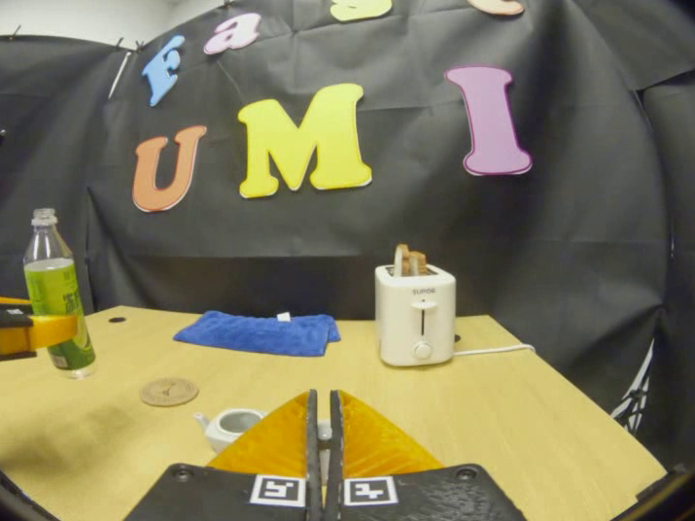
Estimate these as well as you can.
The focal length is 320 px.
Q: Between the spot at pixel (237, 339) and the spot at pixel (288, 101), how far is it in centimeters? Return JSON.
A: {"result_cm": 71.4}
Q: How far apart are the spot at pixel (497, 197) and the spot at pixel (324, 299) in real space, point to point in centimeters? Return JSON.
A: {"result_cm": 49.7}
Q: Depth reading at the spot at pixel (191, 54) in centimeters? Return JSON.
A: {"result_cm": 91.8}
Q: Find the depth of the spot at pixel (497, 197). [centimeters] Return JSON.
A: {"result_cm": 64.9}
